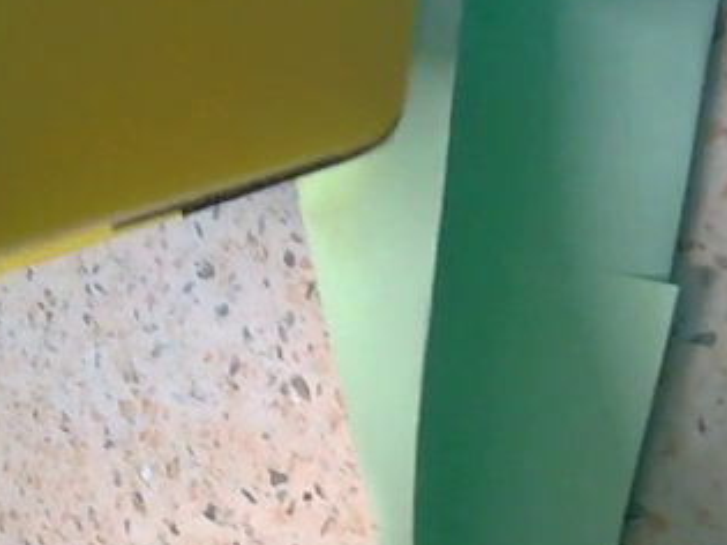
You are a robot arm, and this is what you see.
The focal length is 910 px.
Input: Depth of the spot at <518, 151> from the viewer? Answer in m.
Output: Roughly 0.109 m from the viewpoint.
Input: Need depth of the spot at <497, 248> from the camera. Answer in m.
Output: Around 0.110 m.
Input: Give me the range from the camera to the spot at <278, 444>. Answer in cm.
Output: Close to 13.9 cm.
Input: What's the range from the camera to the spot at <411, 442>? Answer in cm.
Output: 11.6 cm or so.
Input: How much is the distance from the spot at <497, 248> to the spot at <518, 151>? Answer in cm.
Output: My estimate is 1.2 cm.
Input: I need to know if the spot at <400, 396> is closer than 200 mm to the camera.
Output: yes
